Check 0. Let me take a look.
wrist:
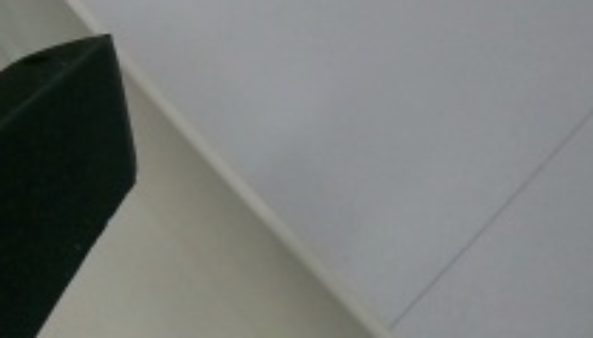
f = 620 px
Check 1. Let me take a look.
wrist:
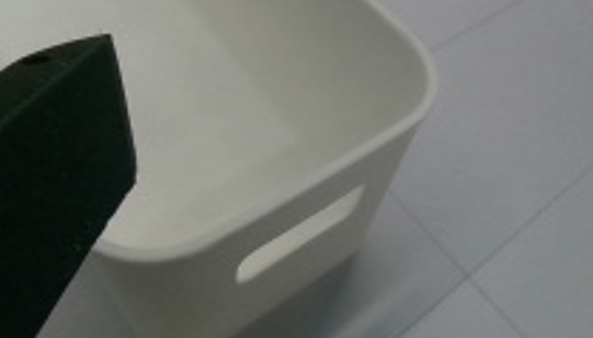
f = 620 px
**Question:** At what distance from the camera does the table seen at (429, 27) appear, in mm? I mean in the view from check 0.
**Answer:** 300 mm

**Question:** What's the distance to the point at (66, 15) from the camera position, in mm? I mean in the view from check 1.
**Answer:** 287 mm

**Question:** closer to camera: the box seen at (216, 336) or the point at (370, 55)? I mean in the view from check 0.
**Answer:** The box seen at (216, 336)

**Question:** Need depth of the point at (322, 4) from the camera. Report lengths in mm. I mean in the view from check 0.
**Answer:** 304 mm

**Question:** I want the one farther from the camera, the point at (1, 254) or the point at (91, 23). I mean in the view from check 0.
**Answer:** The point at (91, 23)

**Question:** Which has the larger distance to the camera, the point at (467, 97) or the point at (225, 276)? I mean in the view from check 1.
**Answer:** The point at (467, 97)

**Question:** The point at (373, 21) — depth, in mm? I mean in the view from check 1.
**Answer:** 175 mm

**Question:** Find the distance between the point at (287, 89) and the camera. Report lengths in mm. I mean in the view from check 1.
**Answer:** 243 mm

